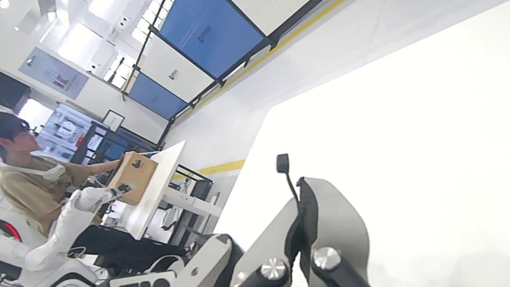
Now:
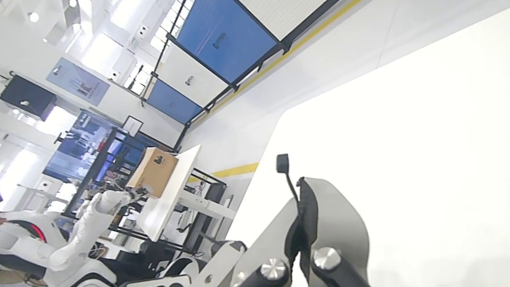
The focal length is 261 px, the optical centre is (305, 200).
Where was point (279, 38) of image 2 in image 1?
[266, 34]
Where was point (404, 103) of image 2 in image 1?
[388, 100]
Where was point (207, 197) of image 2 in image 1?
[192, 194]
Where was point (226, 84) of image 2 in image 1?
[212, 79]
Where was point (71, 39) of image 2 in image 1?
[46, 29]
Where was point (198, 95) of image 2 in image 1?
[182, 90]
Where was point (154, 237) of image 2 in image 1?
[137, 235]
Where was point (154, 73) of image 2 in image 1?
[136, 66]
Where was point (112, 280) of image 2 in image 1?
[94, 280]
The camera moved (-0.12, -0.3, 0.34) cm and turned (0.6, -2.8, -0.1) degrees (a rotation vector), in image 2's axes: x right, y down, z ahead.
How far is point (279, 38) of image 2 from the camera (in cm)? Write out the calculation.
In image 1: (266, 34)
Lens distortion: small
With the camera's turn undone = (266, 34) rotated by (-0.6, 2.8, 0.1) degrees = (279, 39)
Disparity in y = 39 − 38 = 1 px, too small to triangulate
Depth by eye ≈ 287.5 cm
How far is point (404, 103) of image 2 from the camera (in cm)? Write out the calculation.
In image 1: (388, 100)
Lens distortion: small
With the camera's turn undone = (388, 100) rotated by (-0.6, 2.8, 0.1) degrees = (402, 102)
Disparity in x = 402 − 404 = -2 px, too small to triangulate
Depth by eye ≈ 37.4 cm
